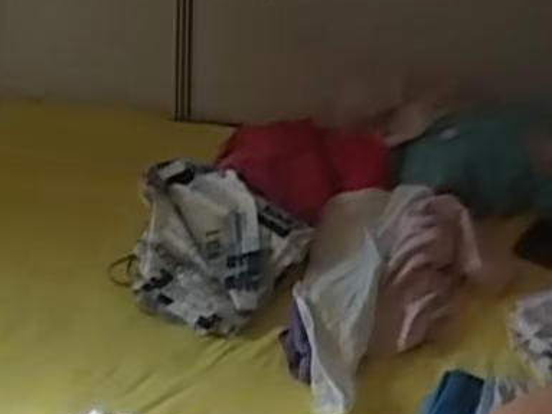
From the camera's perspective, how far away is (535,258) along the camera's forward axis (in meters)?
1.398

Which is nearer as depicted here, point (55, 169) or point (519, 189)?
point (519, 189)

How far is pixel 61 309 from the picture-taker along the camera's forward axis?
143.7cm

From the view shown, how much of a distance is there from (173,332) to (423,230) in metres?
0.390

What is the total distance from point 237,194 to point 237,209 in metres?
0.025

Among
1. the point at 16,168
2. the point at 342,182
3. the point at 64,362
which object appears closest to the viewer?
the point at 64,362

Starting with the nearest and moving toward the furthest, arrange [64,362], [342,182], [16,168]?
[64,362] < [342,182] < [16,168]

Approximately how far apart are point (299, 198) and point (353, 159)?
124 mm

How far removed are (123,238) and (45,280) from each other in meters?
0.140

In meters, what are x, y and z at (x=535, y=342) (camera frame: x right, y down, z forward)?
(0.326, 0.170, 1.194)

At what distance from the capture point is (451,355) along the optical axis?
4.083 ft

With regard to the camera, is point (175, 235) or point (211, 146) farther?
point (211, 146)

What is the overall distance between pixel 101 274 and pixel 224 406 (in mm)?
368

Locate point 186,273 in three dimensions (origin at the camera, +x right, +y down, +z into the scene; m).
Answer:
(-0.133, 0.098, 1.388)

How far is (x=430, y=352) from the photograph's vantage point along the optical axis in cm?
125.7

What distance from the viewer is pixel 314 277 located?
4.443 ft

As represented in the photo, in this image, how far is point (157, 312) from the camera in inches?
54.42

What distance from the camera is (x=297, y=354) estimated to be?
1.263m

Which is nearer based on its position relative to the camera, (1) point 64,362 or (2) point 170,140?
(1) point 64,362

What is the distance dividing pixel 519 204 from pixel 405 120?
25.0cm

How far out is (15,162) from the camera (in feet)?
5.760

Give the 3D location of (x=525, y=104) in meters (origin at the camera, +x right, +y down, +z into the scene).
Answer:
(0.391, -0.161, 1.461)

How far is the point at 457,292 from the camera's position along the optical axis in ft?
4.346
